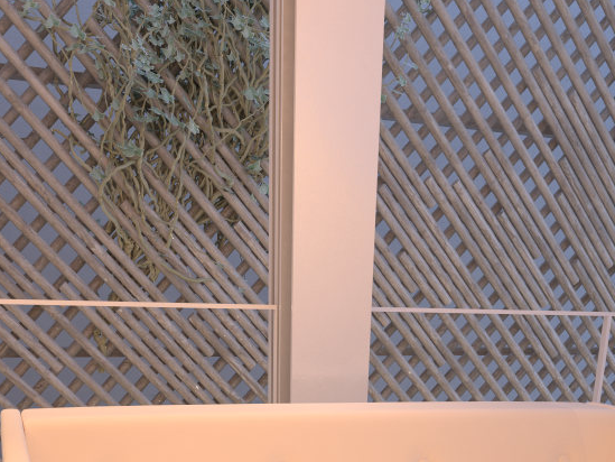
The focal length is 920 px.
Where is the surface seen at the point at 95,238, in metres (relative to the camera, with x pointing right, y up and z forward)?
(-0.67, -0.02, 3.24)

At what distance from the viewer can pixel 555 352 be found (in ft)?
12.8

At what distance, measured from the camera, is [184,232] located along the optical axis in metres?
3.30

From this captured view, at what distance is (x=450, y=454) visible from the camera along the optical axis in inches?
55.3

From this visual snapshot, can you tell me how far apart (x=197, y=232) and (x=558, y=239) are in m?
2.60

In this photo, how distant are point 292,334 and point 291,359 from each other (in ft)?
0.14

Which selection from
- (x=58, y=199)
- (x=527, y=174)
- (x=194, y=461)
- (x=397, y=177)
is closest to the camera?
(x=194, y=461)

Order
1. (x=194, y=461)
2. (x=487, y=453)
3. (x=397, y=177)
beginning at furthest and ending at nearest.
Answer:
1. (x=397, y=177)
2. (x=487, y=453)
3. (x=194, y=461)

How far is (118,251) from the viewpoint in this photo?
320 cm

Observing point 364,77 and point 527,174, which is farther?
point 527,174

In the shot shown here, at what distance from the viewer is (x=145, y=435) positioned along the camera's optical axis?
128cm

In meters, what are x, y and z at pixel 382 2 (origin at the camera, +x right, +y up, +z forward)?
(0.12, 0.33, 1.81)

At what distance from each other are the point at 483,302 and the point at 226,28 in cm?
128

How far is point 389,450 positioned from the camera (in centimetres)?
138

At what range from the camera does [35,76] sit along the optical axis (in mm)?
3146

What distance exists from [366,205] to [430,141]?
3.37 m

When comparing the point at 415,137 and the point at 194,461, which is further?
the point at 415,137

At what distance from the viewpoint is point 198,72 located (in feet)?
10.8

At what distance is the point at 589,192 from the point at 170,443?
9.78ft

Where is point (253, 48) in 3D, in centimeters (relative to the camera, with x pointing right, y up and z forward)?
(-16, 50, 335)

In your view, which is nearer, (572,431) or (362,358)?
(572,431)

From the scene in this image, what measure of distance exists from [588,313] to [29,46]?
6.29 ft

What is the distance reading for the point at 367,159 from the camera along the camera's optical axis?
179cm
